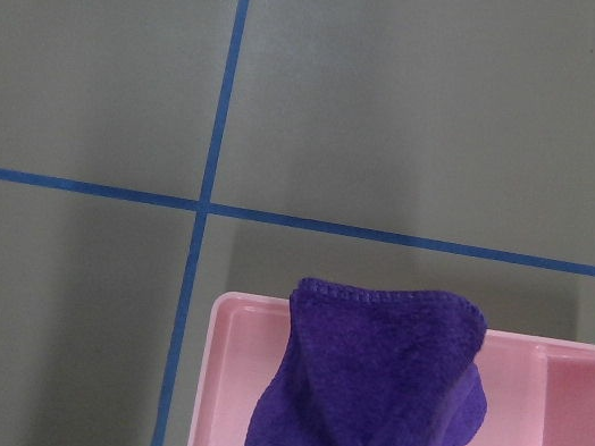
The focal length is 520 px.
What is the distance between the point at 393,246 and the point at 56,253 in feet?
0.992

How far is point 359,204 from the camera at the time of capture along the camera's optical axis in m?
0.498

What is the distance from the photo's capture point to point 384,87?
0.519 meters

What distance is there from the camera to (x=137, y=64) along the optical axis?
19.70 inches

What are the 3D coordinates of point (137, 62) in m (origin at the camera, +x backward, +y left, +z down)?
(-0.501, 0.149, -0.150)

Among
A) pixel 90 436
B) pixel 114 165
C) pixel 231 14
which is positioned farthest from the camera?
pixel 231 14

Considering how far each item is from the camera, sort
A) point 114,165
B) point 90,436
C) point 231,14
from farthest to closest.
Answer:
point 231,14 > point 114,165 > point 90,436

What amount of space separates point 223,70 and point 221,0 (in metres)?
0.073

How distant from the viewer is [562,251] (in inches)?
19.94

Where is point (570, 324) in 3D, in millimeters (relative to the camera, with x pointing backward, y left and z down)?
(-496, -264, 98)

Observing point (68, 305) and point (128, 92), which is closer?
point (68, 305)

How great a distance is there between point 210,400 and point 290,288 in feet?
0.381

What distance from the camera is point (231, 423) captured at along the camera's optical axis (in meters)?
0.453

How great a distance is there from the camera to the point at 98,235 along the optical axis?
47.3 centimetres

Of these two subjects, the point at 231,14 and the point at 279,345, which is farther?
the point at 231,14

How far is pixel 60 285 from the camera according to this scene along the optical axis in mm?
464

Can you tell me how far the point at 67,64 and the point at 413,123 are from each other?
331 mm

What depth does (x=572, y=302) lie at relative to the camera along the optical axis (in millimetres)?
500

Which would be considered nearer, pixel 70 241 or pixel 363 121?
pixel 70 241

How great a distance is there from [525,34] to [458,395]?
0.469 meters

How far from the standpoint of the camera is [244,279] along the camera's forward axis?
1.568ft

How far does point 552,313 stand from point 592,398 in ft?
0.310

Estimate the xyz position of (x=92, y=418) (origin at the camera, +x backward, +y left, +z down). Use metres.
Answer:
(-0.450, 0.172, 0.165)
